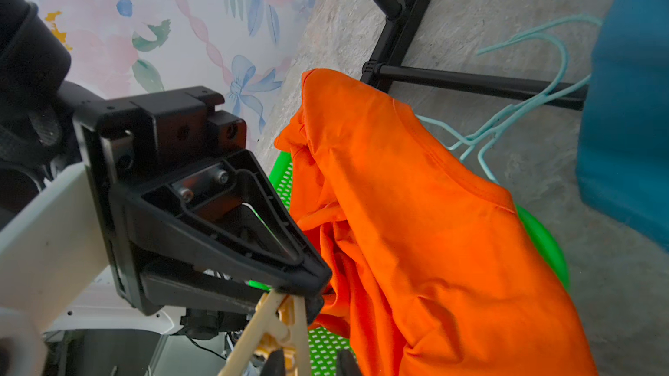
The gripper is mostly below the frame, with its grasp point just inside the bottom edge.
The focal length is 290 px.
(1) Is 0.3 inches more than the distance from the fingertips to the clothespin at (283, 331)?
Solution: no
